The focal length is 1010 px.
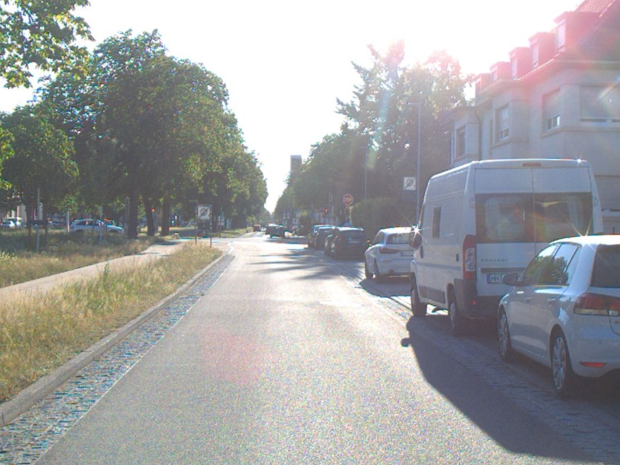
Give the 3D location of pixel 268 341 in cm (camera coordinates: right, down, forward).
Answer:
(-53, 134, 1316)

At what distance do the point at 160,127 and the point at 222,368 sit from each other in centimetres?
4473

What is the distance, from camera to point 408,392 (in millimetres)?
9209

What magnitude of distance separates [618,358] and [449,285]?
663cm

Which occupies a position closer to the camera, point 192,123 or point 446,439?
point 446,439

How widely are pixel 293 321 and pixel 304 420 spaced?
8.27 m

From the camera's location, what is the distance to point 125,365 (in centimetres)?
1075

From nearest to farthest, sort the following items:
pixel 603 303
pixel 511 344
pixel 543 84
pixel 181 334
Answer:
pixel 603 303, pixel 511 344, pixel 181 334, pixel 543 84

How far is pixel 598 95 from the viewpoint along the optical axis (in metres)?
36.0

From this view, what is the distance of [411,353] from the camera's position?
1219 cm

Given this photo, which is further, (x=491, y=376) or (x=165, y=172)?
(x=165, y=172)

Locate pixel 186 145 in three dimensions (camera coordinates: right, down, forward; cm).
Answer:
(-697, -465, 5671)

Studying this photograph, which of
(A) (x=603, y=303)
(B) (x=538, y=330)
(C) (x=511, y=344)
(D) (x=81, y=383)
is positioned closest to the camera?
(A) (x=603, y=303)

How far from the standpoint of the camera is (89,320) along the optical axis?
45.2 feet

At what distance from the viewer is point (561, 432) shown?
7.53 metres

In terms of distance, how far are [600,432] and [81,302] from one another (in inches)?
363

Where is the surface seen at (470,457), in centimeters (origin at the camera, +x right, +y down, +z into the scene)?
(103, 137, 653)

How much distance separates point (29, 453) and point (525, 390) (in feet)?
16.6

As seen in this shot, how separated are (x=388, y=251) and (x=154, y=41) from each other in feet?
104

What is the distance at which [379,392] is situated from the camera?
9214 millimetres

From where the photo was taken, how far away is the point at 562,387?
9616 millimetres

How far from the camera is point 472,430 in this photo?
7488 millimetres
